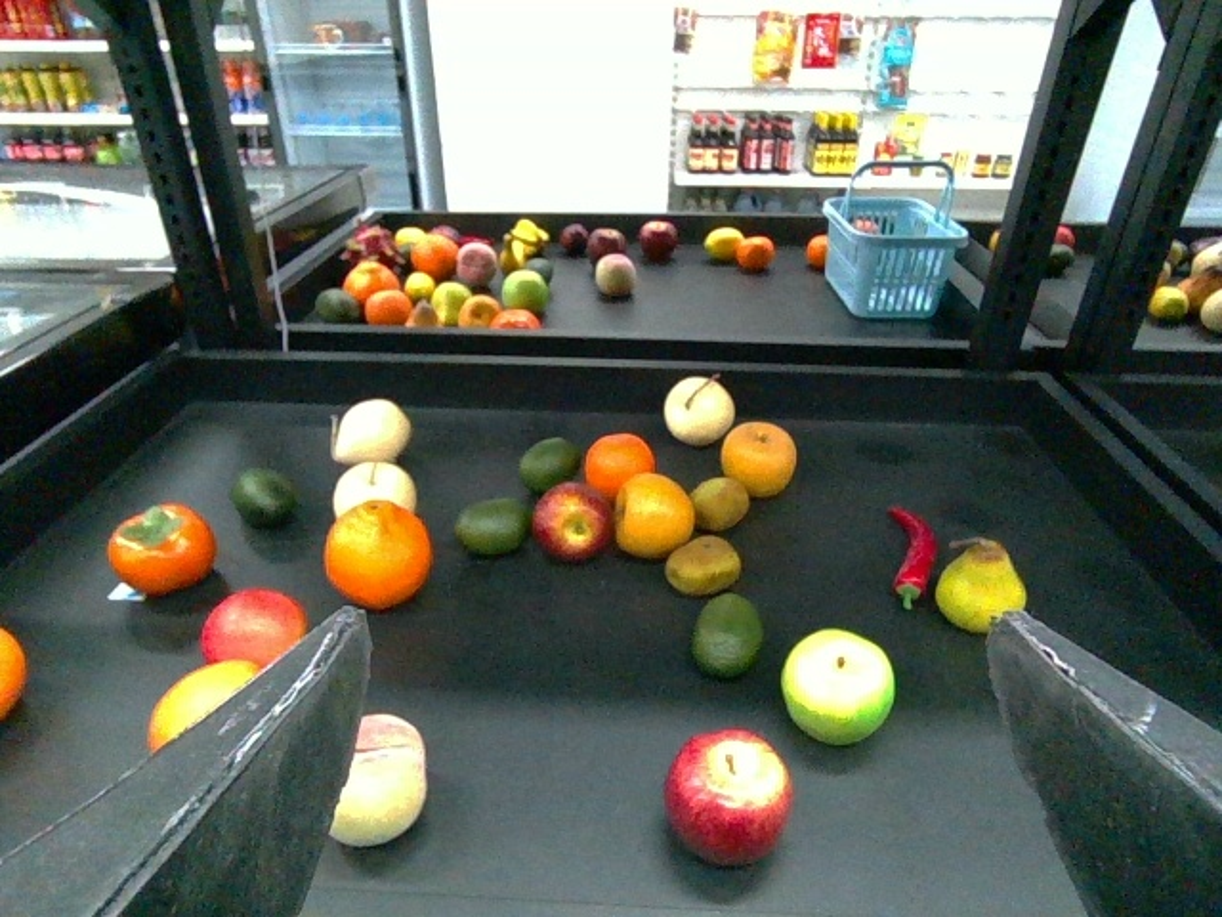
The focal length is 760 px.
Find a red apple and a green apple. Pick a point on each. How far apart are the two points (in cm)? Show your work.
Red apple: pixel (728, 782), depth ≈ 49.2 cm
Green apple: pixel (837, 679), depth ≈ 57.4 cm
Difference across the image ≈ 10.5 cm
Depth difference = 57.4 - 49.2 = 8.2 cm
Distance = √(difference across the image² + depth difference²) = √(10.5² + 8.2²) = 13.3 cm
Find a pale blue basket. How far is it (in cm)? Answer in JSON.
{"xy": [888, 272], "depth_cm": 140.2}
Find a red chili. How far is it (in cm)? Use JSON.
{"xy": [923, 545], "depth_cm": 76.9}
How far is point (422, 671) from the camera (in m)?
0.655
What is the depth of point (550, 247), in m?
1.876
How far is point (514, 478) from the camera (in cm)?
92.4
